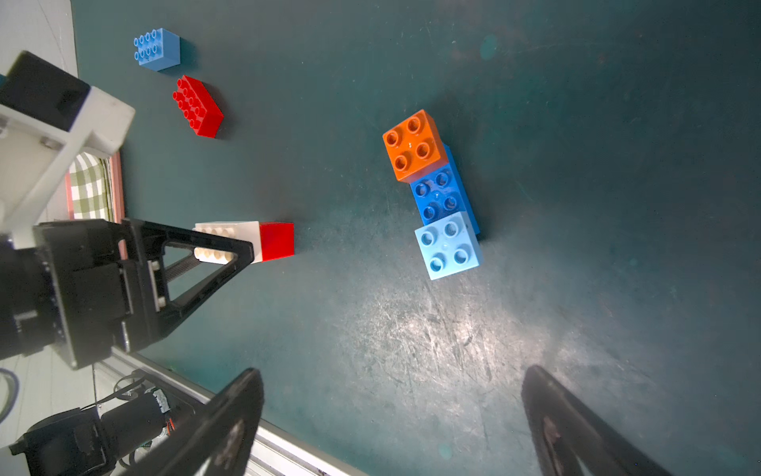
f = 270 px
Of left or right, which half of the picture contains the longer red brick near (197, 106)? left
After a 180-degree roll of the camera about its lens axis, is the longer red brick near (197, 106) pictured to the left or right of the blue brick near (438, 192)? right
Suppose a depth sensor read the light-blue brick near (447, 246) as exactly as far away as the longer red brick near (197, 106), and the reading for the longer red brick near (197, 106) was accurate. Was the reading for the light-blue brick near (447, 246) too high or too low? too high
